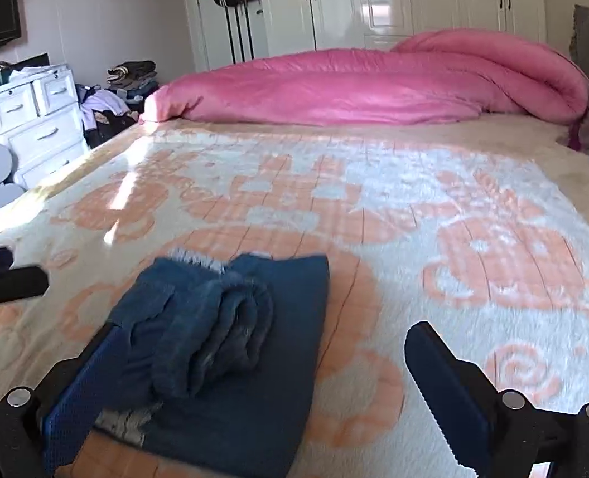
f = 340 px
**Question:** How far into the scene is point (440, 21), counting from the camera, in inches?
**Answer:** About 83.0 in.

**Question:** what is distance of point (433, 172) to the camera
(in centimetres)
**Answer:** About 58.5 cm.

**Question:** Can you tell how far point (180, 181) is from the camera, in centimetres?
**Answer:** About 62.0 cm.

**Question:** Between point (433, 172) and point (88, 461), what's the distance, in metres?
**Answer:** About 0.645 m.

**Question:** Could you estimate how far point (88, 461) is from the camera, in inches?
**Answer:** About 8.0 in.

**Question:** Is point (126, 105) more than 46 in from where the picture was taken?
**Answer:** Yes.

